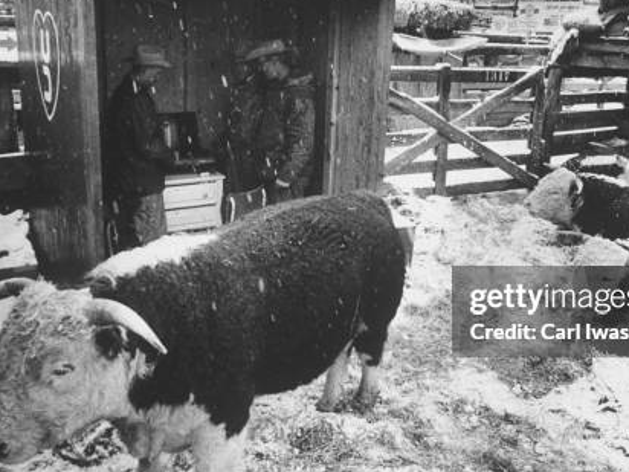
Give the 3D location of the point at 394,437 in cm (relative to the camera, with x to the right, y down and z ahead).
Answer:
(56, 139, 403)

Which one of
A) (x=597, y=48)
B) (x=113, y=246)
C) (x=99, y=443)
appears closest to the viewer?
(x=99, y=443)

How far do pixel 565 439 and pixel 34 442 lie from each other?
11.0 feet

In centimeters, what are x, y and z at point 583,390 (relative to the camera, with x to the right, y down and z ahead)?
(222, 127, 464)

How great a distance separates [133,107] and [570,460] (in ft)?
15.5

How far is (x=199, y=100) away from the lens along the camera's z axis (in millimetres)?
7640

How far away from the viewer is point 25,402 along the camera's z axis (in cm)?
248

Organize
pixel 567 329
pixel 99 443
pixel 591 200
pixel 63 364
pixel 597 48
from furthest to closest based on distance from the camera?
pixel 597 48 → pixel 591 200 → pixel 567 329 → pixel 99 443 → pixel 63 364

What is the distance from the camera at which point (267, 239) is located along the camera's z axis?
3355 millimetres

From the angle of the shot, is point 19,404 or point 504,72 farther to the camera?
point 504,72

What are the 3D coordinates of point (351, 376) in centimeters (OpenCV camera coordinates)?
(32, 116, 482)

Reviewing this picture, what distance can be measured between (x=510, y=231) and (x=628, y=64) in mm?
4114

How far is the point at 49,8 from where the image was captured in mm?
5083

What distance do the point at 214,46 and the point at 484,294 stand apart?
4663 millimetres

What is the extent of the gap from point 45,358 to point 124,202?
3624mm

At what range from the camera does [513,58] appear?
19076mm

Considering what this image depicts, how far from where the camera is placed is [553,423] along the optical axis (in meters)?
4.23

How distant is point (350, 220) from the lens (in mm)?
3748

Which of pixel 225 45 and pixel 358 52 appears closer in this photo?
pixel 358 52

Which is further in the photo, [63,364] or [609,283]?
[609,283]

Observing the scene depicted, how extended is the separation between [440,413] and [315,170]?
11.7ft

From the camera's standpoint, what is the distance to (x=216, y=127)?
783 centimetres

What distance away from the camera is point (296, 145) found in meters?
6.10
